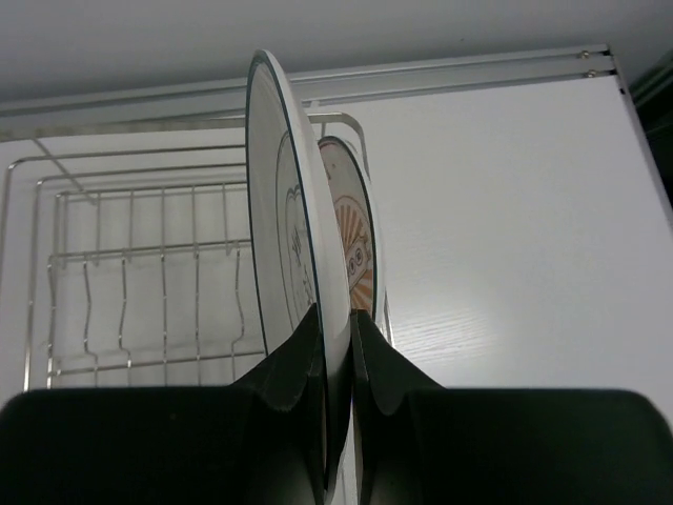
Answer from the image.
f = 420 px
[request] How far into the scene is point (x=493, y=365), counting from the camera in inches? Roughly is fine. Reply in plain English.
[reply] The depth at point (x=493, y=365) is 17 inches.
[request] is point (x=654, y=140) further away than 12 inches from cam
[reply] Yep
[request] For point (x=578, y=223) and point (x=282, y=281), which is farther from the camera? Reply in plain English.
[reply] Comparing point (x=578, y=223) with point (x=282, y=281), the object at greater depth is point (x=578, y=223).
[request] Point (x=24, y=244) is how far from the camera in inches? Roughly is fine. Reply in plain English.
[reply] Along the camera's viewing axis, point (x=24, y=244) is 16 inches out.
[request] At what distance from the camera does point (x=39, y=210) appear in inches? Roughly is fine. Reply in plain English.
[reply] From where the picture was taken, point (x=39, y=210) is about 16 inches away.
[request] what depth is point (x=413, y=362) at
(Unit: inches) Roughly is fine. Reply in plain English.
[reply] Relative to the camera, point (x=413, y=362) sits at a depth of 16 inches.
